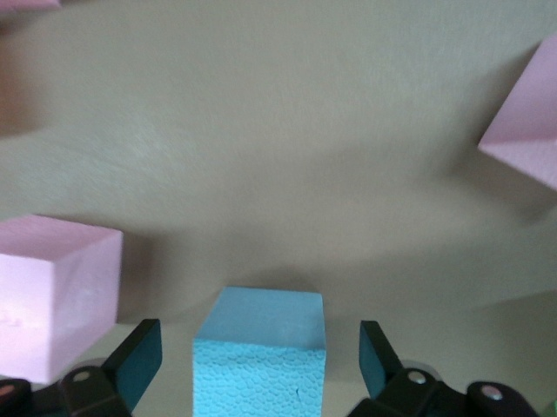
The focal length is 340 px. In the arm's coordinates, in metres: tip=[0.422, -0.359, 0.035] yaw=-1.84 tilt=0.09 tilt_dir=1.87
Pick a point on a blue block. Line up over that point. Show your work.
Blue block: at (259, 340)
Going straight down, the gripper lands at: (260, 339)
Offset right in the image ≈ 0.002 m
Offset up in the image ≈ 0.007 m
Image right, in the arm's axes = (cos(yaw), sin(yaw)) = (cos(-1.84), sin(-1.84)) = (-0.266, -0.964)
Image up, in the arm's axes = (-sin(yaw), cos(yaw)) = (0.964, -0.266)
Move = offset right × image right + offset up × image up = 0.002 × (-0.266, -0.964) + 0.007 × (0.964, -0.266) = (0.006, -0.004) m
Goal = tip + move = (0.422, -0.359) + (0.006, -0.004) = (0.428, -0.363) m
Distance to move = √(0.006² + (-0.004)²) = 0.007 m
Lined up before moving (within 0.02 m)? 0.007 < 0.02, so yes
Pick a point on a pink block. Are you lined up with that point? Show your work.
Pink block: at (58, 264)
Going straight down, the gripper lands at: (260, 339)
Offset right in the image ≈ -0.089 m
Offset up in the image ≈ 0.042 m
Image right, in the arm's axes = (cos(yaw), sin(yaw)) = (cos(-1.84), sin(-1.84)) = (-0.266, -0.964)
Image up, in the arm's axes = (-sin(yaw), cos(yaw)) = (0.964, -0.266)
Move = offset right × image right + offset up × image up = -0.089 × (-0.266, -0.964) + 0.042 × (0.964, -0.266) = (0.064, 0.075) m
Goal = tip + move = (0.422, -0.359) + (0.064, 0.075) = (0.486, -0.284) m
Distance to move = √(0.064² + 0.075²) = 0.099 m
Lined up (within 0.02 m)? 0.099 ≥ 0.02, so no
